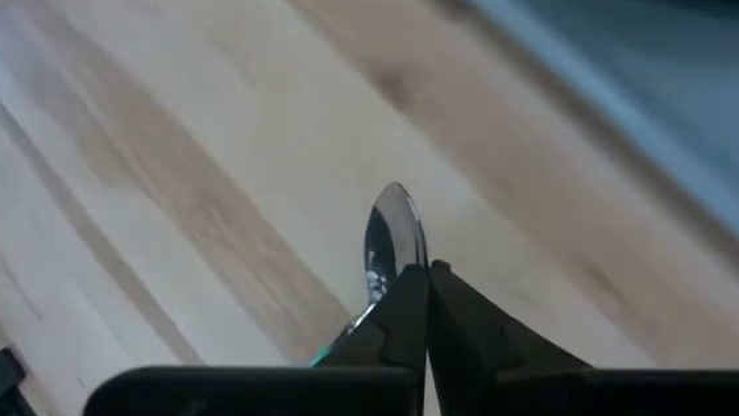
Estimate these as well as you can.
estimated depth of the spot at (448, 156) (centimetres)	19.2
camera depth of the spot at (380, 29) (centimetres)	20.0
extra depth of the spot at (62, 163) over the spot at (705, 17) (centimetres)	12.2
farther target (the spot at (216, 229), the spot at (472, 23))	spot at (216, 229)
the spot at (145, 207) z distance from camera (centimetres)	25.5
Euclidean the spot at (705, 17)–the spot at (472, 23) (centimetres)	8.7
